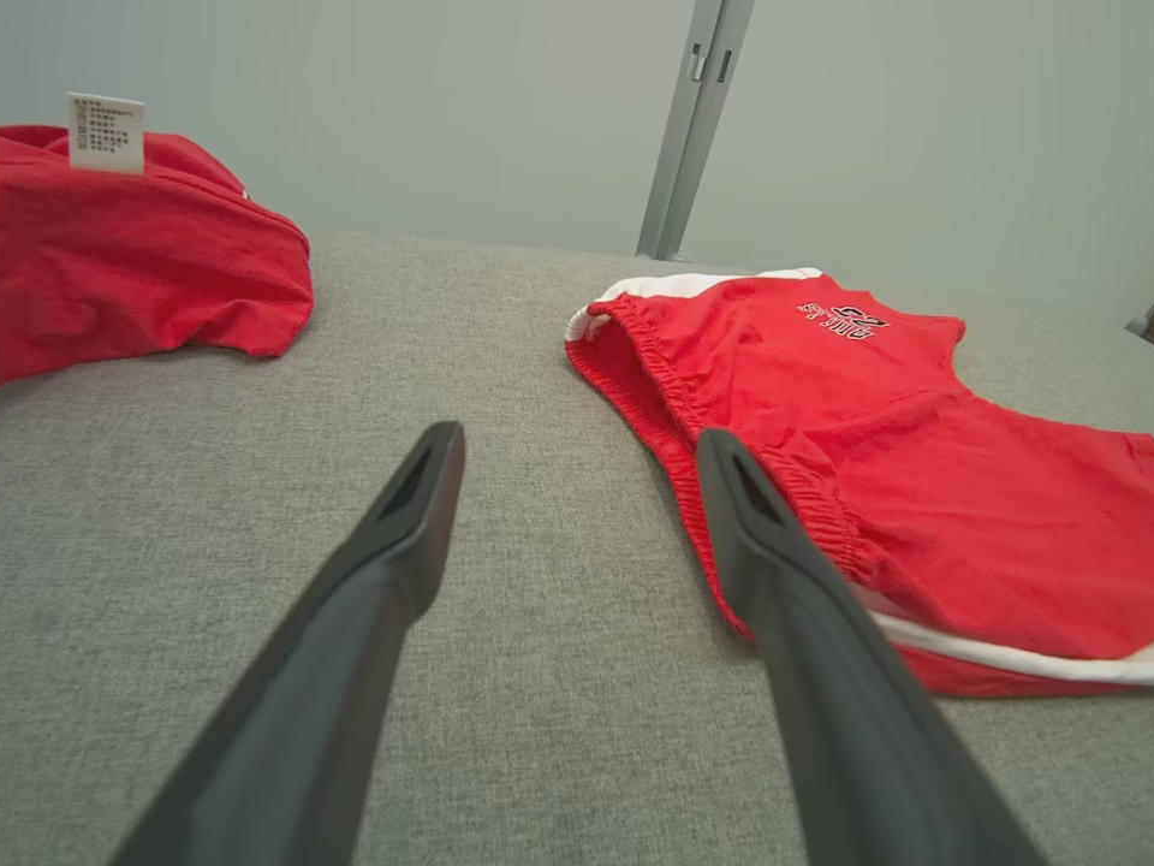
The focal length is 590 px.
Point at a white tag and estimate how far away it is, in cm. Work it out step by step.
Position in the image: (106, 124)
Edges: (105, 98), (105, 170)
Size in pixels = 170 - 98 = 72 px
Actual size ≈ 2.7 cm
Depth = focal length * actual size / size in pixels = 590 * 2.7 / 72 = 22.1 cm
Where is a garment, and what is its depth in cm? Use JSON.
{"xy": [52, 266], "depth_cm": 22.4}
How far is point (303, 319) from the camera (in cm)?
28.7
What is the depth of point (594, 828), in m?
0.157
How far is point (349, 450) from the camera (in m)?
0.236
